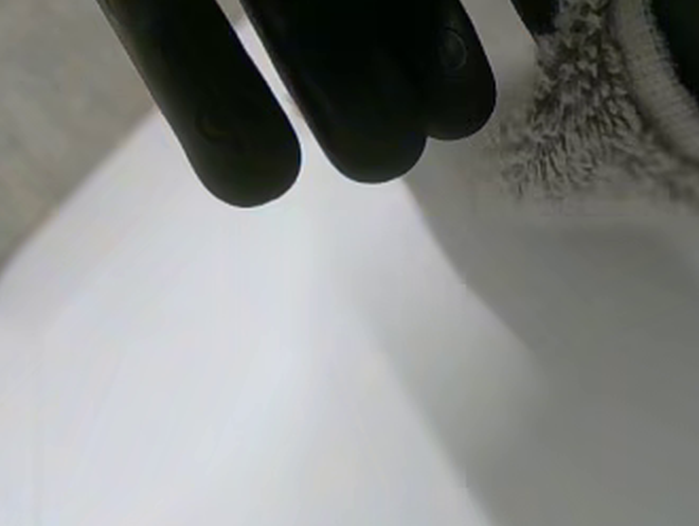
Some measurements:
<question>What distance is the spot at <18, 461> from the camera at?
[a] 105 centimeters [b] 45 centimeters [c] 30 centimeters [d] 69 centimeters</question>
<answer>[b]</answer>
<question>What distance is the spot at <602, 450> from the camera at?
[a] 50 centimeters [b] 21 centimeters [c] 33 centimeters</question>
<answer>[b]</answer>
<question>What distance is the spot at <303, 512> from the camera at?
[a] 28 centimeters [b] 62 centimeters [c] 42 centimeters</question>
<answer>[a]</answer>
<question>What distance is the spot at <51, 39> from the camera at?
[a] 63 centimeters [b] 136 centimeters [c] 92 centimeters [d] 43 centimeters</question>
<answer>[a]</answer>
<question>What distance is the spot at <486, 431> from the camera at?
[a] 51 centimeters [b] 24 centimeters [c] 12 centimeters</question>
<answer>[b]</answer>
